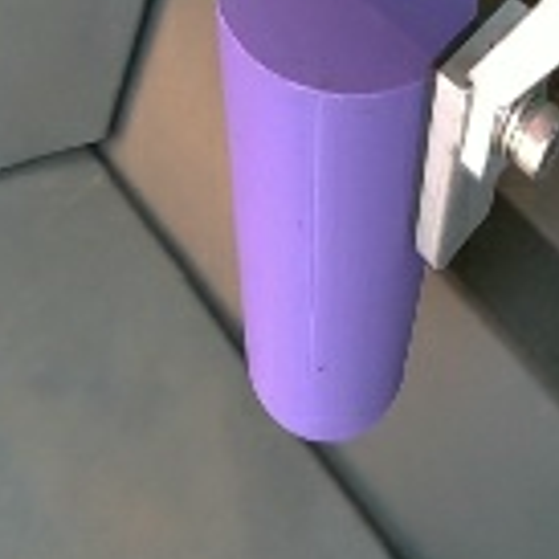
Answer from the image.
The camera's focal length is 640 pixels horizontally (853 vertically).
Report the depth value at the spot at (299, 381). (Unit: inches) 6.3 inches
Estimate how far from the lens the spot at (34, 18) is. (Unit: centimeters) 38.1 centimeters
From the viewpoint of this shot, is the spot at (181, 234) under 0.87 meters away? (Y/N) Y
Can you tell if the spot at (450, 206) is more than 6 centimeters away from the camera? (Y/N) Y
